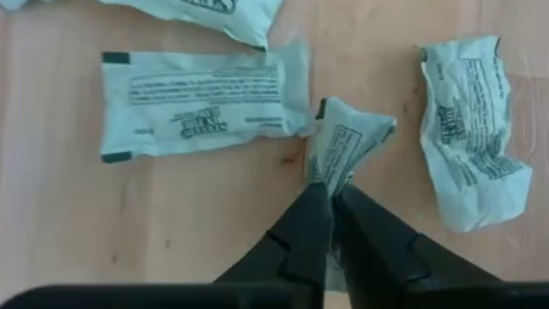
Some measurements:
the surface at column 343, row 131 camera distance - 11 centimetres
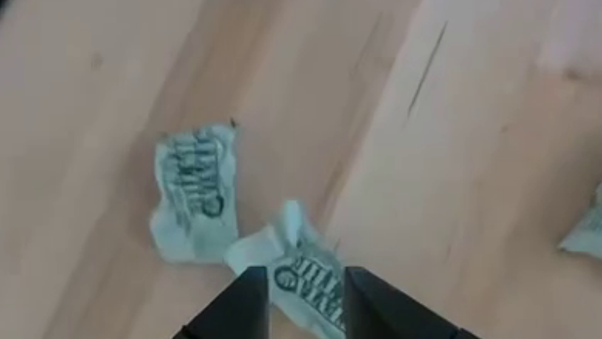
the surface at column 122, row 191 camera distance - 16 centimetres
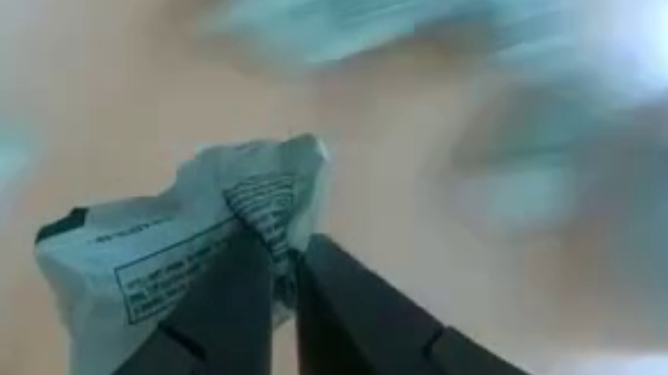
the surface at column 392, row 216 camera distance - 19 centimetres
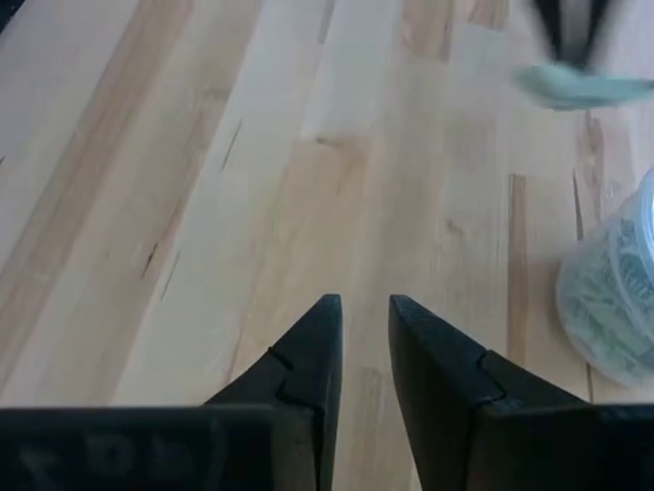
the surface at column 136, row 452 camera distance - 4 centimetres
